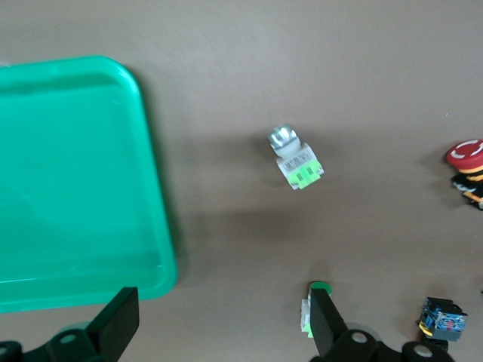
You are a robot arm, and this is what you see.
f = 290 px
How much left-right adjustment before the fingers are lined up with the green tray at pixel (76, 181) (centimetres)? left: 18 centimeters
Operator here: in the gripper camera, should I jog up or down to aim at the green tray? up
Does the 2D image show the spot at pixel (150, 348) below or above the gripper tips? below
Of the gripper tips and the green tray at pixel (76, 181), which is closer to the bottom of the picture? the gripper tips
